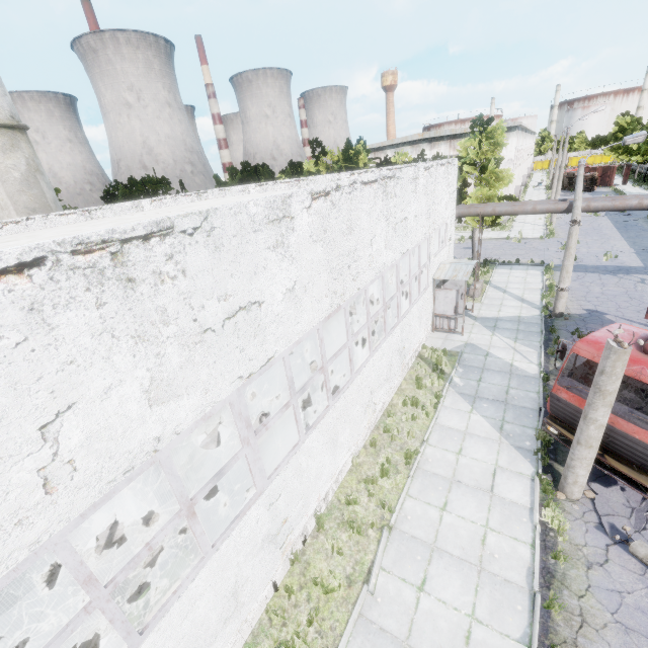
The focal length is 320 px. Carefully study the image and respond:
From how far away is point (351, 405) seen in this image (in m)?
9.48

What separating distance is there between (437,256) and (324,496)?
12195 mm

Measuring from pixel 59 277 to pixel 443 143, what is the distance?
137 ft

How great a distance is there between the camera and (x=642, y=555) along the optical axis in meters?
6.77

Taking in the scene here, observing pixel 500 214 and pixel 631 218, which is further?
pixel 631 218

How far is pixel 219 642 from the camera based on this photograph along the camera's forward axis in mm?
5840

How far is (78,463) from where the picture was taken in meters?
3.51

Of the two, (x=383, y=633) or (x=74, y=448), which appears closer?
(x=74, y=448)

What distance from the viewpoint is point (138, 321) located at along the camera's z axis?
3.87 meters

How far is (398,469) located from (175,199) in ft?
75.1

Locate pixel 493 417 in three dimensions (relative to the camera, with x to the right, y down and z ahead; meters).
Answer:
(5.79, 3.20, 11.06)

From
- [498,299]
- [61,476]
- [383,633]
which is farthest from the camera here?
[498,299]

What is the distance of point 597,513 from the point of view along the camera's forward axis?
786cm

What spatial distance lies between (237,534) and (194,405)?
289cm

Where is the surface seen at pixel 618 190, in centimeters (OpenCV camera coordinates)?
(4287, -1940, 4722)

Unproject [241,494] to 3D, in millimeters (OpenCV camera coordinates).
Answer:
(-2406, 4974, 9445)

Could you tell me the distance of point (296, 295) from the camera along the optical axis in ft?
21.2

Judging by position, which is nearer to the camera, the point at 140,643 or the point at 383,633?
the point at 140,643

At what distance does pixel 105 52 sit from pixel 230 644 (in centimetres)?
11375

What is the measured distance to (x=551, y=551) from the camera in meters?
7.27

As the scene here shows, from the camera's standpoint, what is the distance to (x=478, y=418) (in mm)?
11109

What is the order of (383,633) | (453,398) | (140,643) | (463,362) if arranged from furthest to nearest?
(463,362) → (453,398) → (383,633) → (140,643)

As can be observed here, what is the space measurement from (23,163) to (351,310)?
62.7ft
